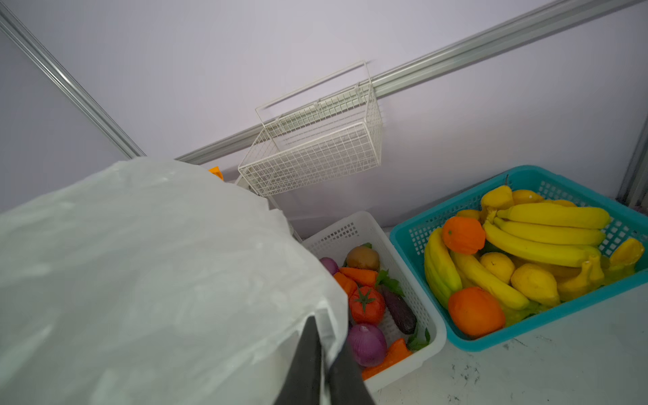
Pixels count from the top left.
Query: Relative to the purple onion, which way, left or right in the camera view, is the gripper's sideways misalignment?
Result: left
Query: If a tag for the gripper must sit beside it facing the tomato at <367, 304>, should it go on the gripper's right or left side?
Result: right
